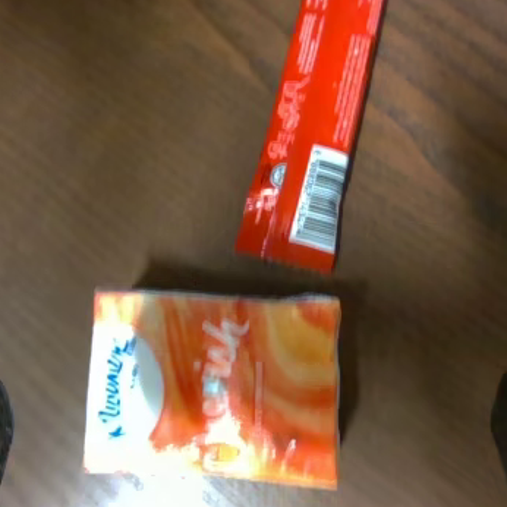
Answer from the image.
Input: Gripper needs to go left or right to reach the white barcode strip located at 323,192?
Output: Right
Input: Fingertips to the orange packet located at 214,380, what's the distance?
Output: 4 centimetres
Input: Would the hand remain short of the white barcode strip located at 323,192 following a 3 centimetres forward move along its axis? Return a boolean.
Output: True
